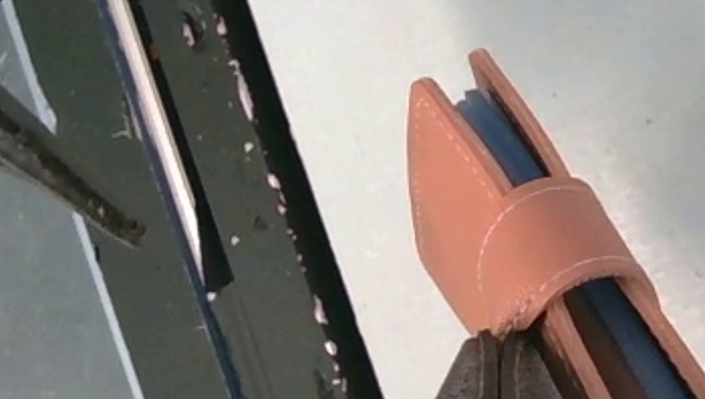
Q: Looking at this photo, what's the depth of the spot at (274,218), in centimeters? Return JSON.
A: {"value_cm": 34.5}
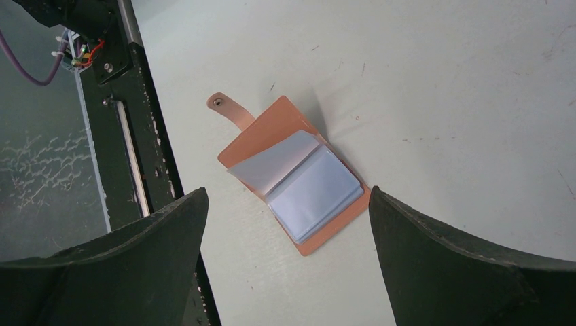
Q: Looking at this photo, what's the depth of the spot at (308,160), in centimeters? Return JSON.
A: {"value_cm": 33.5}
